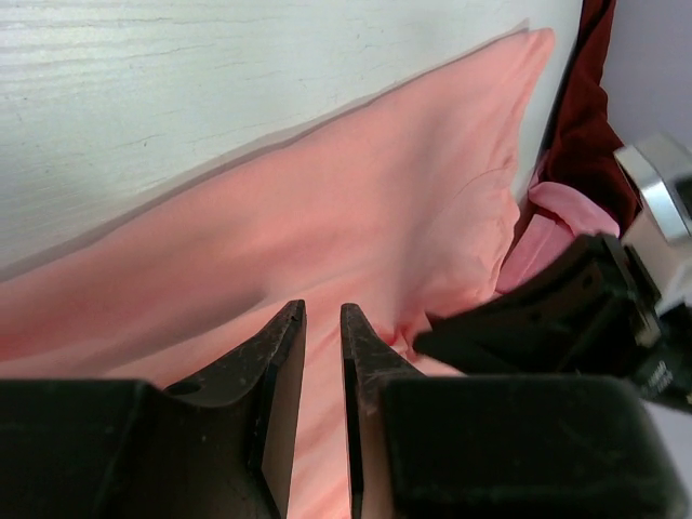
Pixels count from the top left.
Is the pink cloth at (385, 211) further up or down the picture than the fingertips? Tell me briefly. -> In the picture, the pink cloth at (385, 211) appears further up.
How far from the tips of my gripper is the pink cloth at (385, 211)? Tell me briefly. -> The pink cloth at (385, 211) is 4.2 inches away.
